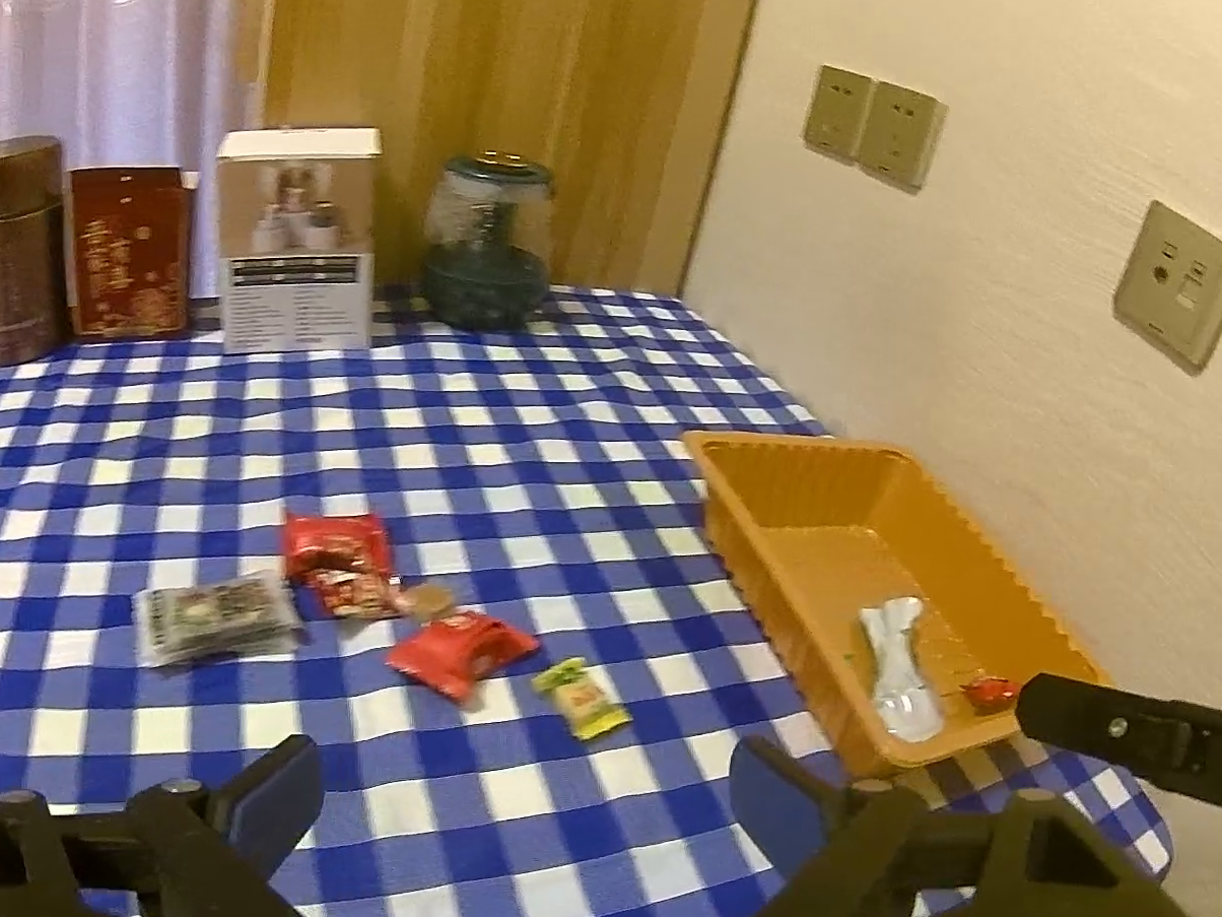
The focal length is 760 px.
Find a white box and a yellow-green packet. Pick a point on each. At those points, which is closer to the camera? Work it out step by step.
White box: at (297, 241), depth ~ 57.5 cm
Yellow-green packet: at (582, 700), depth ~ 38.0 cm
Depths: 38.0 < 57.5
Closer: yellow-green packet
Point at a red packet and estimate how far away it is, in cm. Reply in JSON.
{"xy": [336, 545], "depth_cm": 42.6}
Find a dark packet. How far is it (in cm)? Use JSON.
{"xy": [211, 621], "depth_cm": 36.7}
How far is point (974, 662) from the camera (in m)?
0.46
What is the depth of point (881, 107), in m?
0.54
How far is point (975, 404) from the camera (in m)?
0.52
